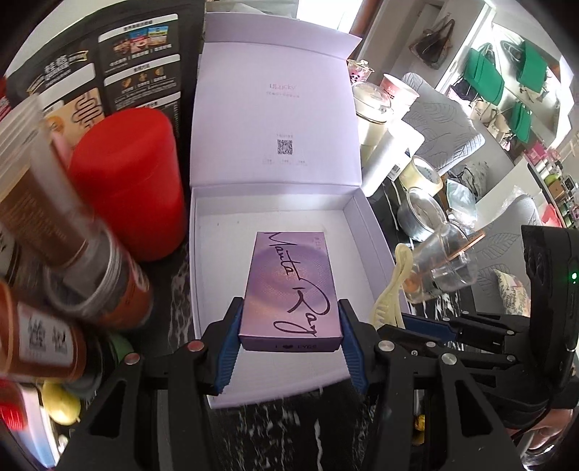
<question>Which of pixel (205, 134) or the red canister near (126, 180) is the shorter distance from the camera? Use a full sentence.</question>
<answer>Depth-wise, of pixel (205, 134) and the red canister near (126, 180), the nearer is the red canister near (126, 180).</answer>
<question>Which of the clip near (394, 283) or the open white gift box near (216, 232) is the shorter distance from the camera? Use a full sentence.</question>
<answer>Depth-wise, of the clip near (394, 283) and the open white gift box near (216, 232), the nearer is the clip.</answer>
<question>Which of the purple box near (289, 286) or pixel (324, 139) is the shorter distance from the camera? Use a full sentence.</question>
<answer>Depth-wise, of the purple box near (289, 286) and pixel (324, 139), the nearer is the purple box near (289, 286).</answer>
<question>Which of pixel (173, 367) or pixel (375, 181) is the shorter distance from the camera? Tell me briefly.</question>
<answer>Depth-wise, of pixel (173, 367) and pixel (375, 181), the nearer is pixel (173, 367).</answer>
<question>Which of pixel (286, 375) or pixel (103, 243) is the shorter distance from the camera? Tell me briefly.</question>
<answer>Depth-wise, of pixel (286, 375) and pixel (103, 243), the nearer is pixel (103, 243).</answer>
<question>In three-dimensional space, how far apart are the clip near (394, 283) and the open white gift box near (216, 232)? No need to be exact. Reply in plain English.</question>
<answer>Straight-line distance, the clip near (394, 283) to the open white gift box near (216, 232): 0.21 metres.</answer>
